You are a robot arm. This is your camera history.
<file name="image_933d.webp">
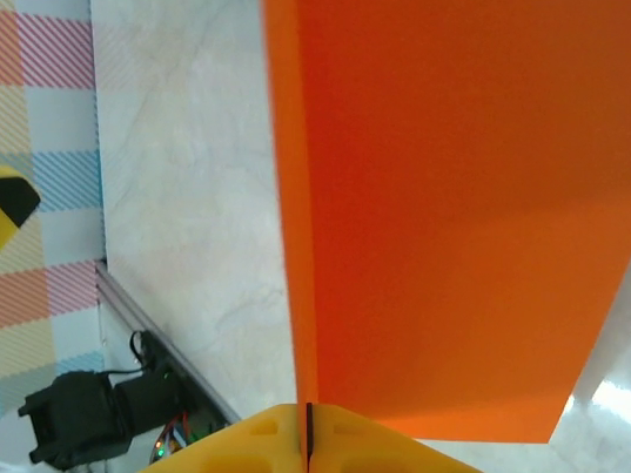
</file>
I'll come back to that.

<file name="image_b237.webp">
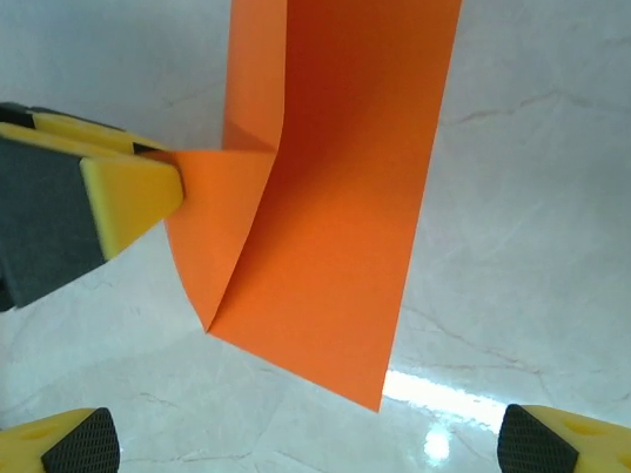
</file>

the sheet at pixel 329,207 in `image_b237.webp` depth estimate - 184 millimetres
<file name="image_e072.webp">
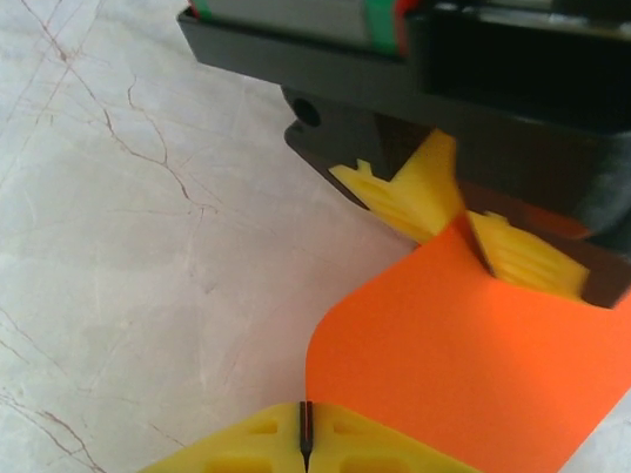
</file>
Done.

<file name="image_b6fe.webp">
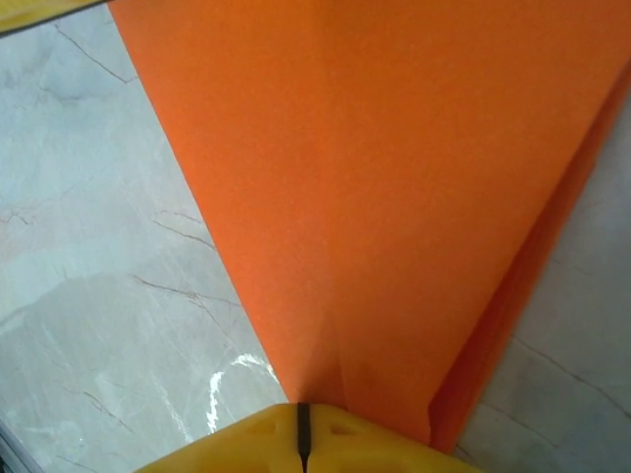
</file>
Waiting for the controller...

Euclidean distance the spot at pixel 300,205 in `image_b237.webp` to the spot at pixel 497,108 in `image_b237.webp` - 81 millimetres
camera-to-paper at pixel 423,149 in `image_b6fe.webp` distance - 61 millimetres
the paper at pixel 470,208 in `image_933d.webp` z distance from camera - 170 millimetres
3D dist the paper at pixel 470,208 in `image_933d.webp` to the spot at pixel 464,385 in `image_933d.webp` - 75 millimetres
